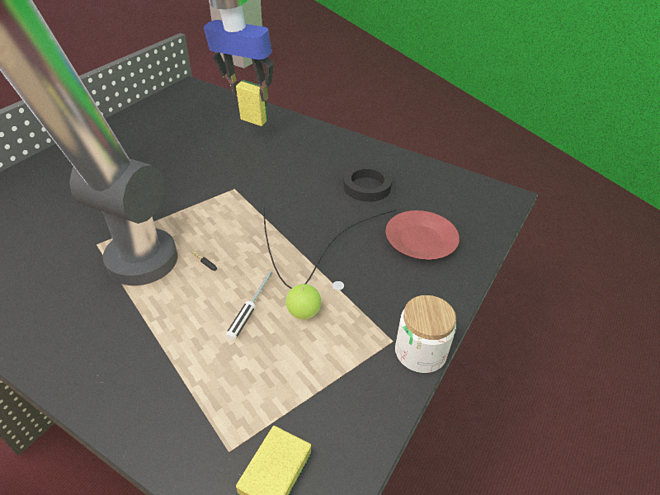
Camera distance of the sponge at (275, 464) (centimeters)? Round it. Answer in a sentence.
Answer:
I'd estimate 66 centimeters.
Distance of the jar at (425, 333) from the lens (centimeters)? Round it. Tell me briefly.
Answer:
Estimated at 73 centimeters.
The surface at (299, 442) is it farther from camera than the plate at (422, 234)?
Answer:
No
